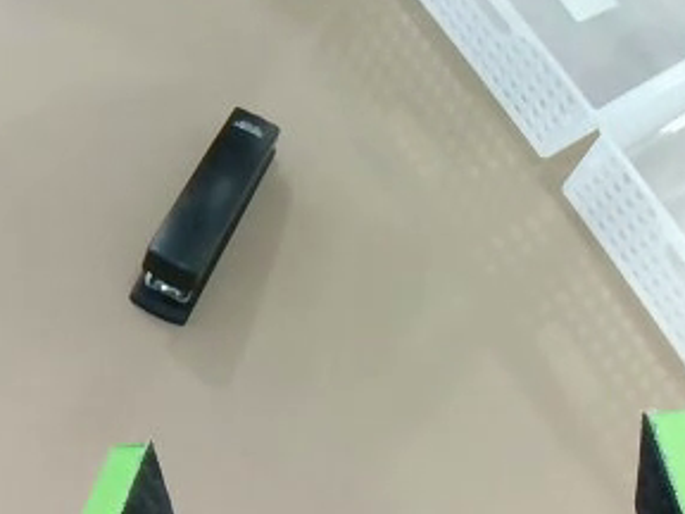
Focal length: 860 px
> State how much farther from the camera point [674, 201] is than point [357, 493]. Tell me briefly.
It's 12.9 centimetres farther away.
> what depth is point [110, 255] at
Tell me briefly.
45.0 centimetres, roughly.
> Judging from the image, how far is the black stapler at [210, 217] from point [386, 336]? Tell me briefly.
Around 12.2 centimetres, point to point.
